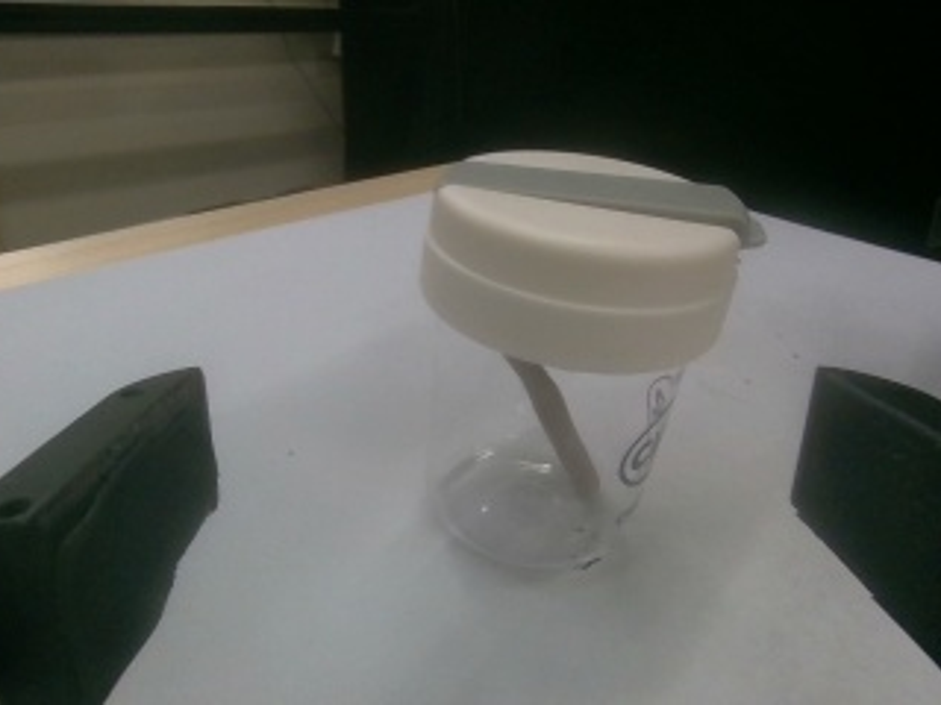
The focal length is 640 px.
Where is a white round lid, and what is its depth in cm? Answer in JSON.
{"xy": [583, 286], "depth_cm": 14.0}
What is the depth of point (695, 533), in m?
0.226
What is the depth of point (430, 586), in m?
0.197
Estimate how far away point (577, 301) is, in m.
0.141
